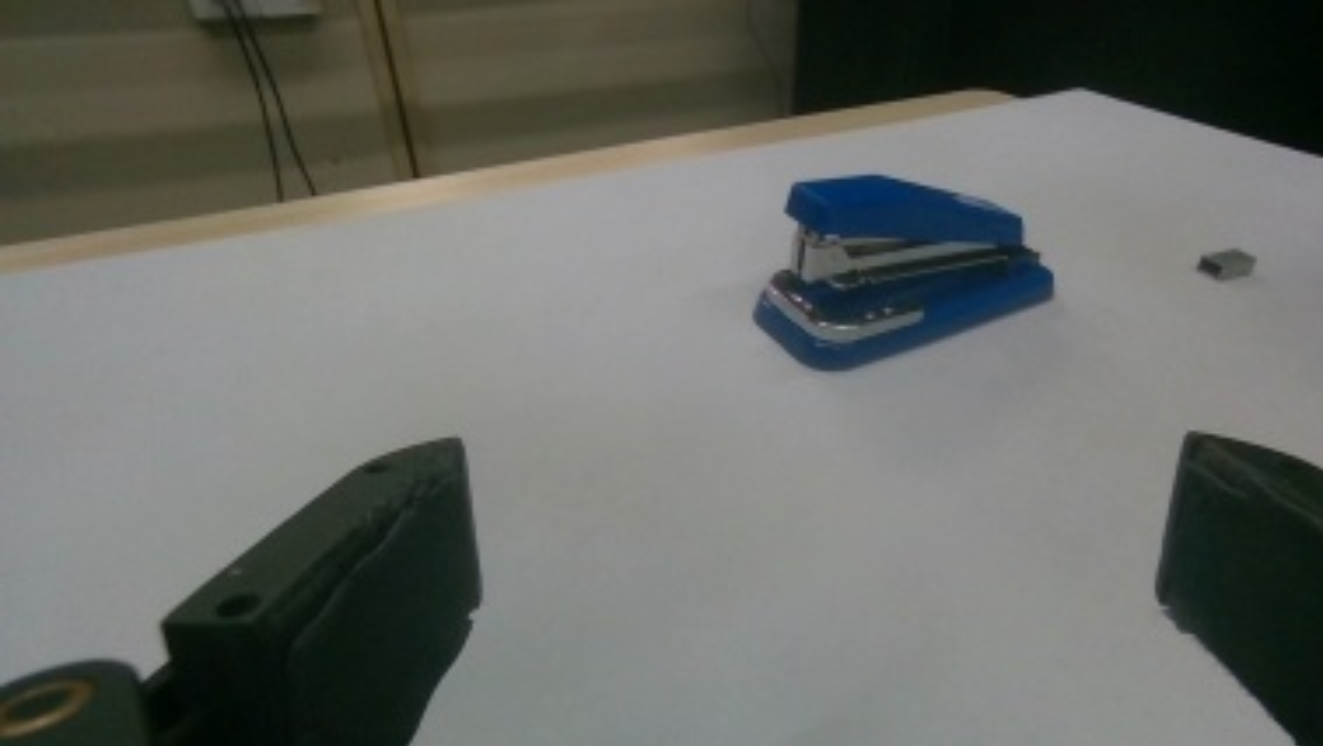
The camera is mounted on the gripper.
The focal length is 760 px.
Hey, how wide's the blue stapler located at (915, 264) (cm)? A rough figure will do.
The width across the blue stapler located at (915, 264) works out to 7 centimeters.
